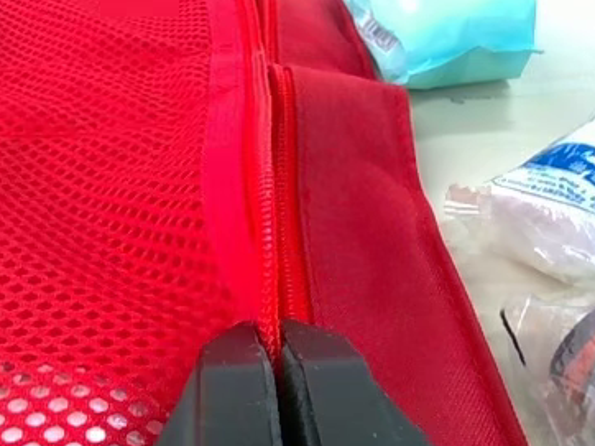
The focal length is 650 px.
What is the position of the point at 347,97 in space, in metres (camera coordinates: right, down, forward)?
(0.014, -0.035, 0.190)

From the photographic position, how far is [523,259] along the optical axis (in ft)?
0.54

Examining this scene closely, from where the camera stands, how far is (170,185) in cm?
13.9

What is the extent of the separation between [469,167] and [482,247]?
3.1 centimetres

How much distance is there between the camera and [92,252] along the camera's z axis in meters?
0.12

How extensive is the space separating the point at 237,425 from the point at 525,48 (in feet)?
0.59

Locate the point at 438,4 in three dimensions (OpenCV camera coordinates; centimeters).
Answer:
(4.0, -6.3, 20.1)

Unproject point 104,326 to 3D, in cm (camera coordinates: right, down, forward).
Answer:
(-3.4, 1.9, 11.1)

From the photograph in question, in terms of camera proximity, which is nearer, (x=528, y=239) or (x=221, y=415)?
(x=221, y=415)

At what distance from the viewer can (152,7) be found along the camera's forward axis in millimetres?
217

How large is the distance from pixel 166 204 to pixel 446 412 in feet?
0.23

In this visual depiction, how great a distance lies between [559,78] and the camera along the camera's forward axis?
0.752 ft

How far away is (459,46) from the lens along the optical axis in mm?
200

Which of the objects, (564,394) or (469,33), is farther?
(469,33)

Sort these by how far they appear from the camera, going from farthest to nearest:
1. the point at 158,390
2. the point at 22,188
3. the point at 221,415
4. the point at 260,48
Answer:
the point at 260,48
the point at 22,188
the point at 158,390
the point at 221,415

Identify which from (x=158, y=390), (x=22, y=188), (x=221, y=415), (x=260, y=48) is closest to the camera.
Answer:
(x=221, y=415)

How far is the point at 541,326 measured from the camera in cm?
14.5

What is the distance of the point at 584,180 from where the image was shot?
16.3 cm

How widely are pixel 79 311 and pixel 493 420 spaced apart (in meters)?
0.08

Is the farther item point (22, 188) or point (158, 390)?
point (22, 188)

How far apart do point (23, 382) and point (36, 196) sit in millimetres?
55

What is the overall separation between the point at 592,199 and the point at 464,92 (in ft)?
0.23

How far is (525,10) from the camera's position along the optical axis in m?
0.20
